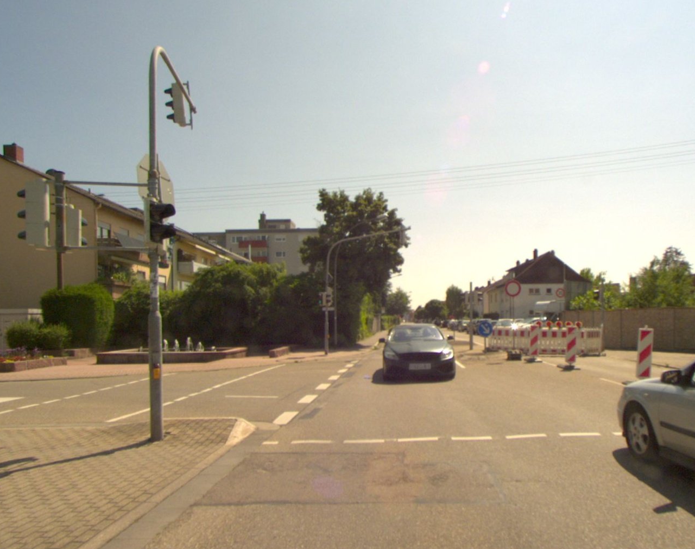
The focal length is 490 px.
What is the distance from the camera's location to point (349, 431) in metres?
7.36

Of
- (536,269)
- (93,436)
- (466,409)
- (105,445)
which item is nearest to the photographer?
(105,445)

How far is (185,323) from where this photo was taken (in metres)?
29.2

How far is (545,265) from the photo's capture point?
6398 centimetres

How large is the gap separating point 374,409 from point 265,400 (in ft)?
9.60

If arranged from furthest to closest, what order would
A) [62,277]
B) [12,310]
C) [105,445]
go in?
[12,310], [62,277], [105,445]

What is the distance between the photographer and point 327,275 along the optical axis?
29.4m

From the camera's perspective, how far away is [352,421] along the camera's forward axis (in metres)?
8.07

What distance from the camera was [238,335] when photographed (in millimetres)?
30569

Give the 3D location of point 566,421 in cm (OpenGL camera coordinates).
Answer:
(345, -229, -731)

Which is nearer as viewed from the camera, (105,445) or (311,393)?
(105,445)

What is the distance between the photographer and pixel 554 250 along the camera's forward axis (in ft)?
223

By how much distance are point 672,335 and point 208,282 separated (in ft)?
80.3

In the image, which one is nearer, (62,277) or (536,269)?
(62,277)

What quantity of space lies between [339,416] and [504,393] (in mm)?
3949

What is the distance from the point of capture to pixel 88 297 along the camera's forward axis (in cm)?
2772

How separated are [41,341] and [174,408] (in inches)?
784

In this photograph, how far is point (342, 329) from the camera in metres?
29.9

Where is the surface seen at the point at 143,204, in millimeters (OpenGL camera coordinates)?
(-2710, 896, -7030)

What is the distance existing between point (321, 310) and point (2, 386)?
627 inches

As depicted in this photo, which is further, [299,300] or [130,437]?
[299,300]

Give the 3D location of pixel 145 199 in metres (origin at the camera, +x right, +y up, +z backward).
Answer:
(-2.58, 0.94, -6.78)

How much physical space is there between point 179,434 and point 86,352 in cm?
2277
